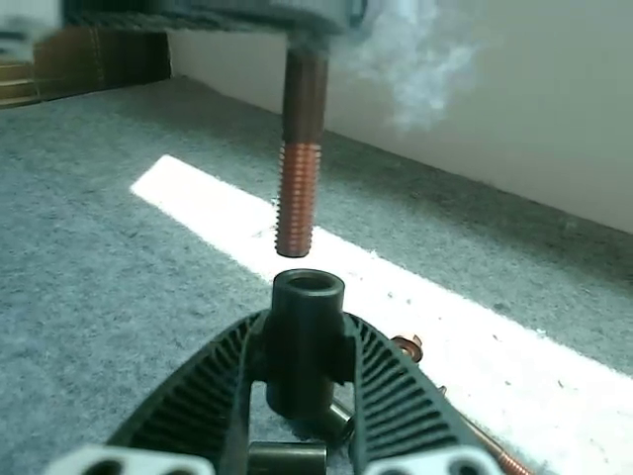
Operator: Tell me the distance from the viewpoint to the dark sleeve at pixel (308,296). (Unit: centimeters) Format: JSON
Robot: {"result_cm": 11.3}
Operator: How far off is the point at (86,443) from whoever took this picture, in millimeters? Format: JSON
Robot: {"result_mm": 207}
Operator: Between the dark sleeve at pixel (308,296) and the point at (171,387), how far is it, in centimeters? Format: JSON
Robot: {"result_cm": 3.8}
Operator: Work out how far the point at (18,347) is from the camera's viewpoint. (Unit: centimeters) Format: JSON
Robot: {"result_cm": 25.0}
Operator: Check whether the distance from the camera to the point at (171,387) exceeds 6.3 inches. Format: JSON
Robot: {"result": false}
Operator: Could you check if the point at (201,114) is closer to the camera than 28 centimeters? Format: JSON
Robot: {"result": false}
